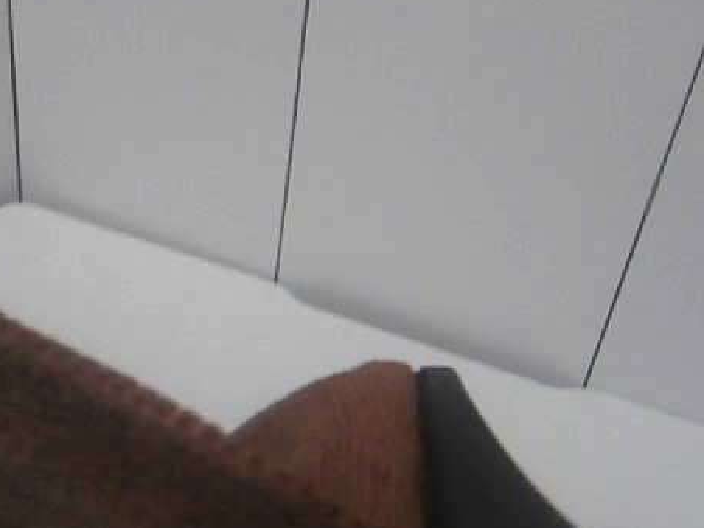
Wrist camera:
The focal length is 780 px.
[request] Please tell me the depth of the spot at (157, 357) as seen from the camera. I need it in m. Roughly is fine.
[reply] 0.79 metres
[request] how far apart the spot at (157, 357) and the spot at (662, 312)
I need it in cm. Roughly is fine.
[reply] 50 centimetres
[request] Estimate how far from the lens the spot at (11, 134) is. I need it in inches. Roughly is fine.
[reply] 40 inches
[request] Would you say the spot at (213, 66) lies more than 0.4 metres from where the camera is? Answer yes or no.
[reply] yes
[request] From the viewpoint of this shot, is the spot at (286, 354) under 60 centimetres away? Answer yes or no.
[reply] no
